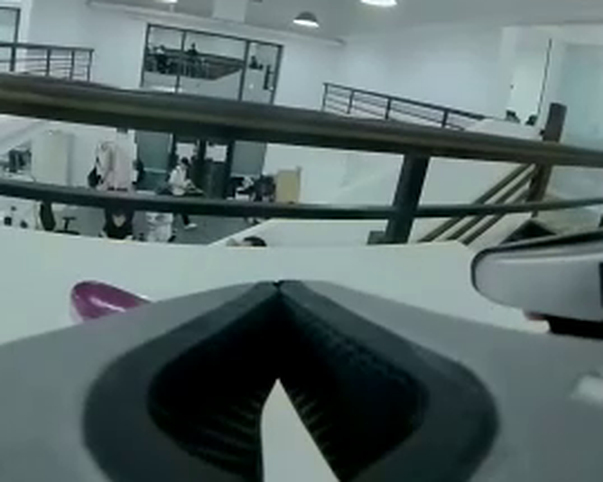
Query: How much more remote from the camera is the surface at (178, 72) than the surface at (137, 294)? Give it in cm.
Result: 596
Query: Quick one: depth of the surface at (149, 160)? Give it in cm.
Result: 787
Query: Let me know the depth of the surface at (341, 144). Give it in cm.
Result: 73
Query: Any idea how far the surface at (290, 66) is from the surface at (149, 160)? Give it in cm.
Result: 426
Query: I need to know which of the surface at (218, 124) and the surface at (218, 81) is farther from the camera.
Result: surface at (218, 81)
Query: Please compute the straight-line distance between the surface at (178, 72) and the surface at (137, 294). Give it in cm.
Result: 742
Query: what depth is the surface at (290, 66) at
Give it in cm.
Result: 689
